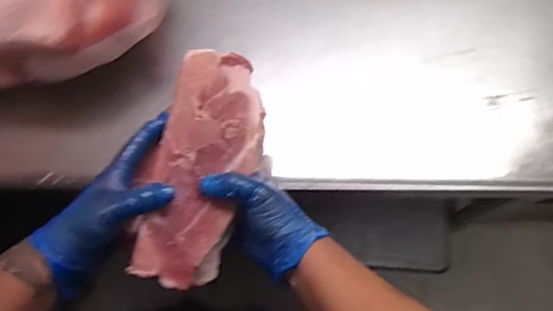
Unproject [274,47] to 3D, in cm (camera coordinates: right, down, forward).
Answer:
(-0.2, -15.3, 67.7)

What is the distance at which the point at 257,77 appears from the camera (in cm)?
66.0

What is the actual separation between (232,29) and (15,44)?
286 millimetres

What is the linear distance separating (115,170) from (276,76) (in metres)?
0.279

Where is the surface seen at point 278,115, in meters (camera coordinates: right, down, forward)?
(0.003, -0.056, 0.671)

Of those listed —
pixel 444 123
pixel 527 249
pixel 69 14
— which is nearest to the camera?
pixel 69 14

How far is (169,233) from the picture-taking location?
450 mm

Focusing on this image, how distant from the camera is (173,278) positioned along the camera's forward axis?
449 mm

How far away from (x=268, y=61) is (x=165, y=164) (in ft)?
0.890

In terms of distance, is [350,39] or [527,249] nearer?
[350,39]

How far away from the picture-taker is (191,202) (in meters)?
0.459

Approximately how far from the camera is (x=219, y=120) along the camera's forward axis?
47.1cm

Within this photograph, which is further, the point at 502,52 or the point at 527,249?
the point at 527,249

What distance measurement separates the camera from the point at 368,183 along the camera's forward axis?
0.592 m

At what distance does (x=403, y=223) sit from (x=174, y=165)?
0.589 meters

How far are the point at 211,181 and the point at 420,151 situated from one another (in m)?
0.329

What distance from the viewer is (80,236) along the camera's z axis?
43.0 centimetres

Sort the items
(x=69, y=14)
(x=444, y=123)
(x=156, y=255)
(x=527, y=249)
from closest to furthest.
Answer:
(x=156, y=255)
(x=69, y=14)
(x=444, y=123)
(x=527, y=249)

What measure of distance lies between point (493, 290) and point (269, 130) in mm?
1030

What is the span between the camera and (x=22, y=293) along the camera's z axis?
40.3cm

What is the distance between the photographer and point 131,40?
58.8 cm

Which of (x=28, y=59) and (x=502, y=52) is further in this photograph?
(x=502, y=52)

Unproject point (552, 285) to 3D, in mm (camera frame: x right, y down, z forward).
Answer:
(773, 364, 1342)
